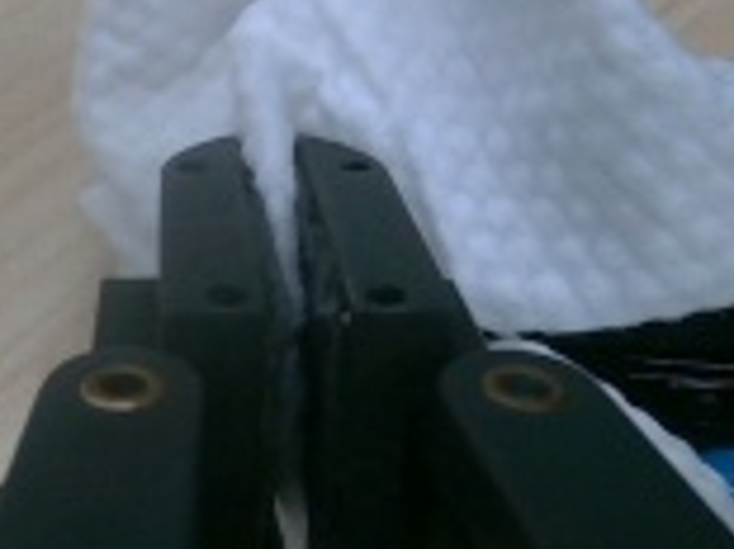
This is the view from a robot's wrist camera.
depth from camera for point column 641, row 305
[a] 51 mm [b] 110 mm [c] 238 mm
[b]
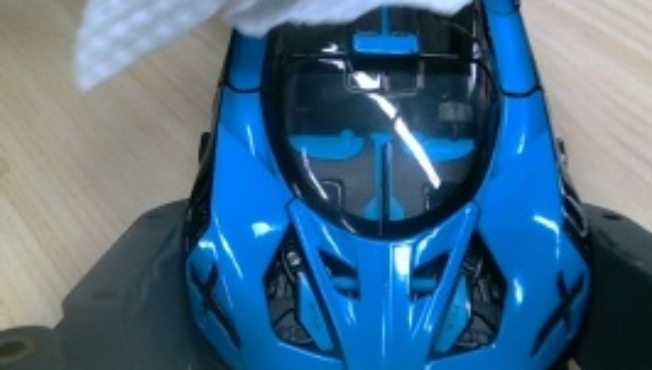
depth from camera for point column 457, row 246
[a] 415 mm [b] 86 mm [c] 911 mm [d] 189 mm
[b]
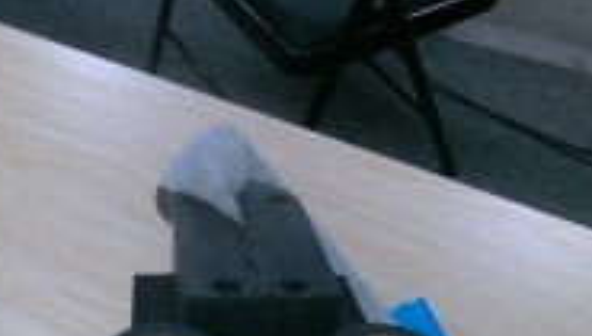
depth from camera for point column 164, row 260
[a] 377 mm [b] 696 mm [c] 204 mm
[a]
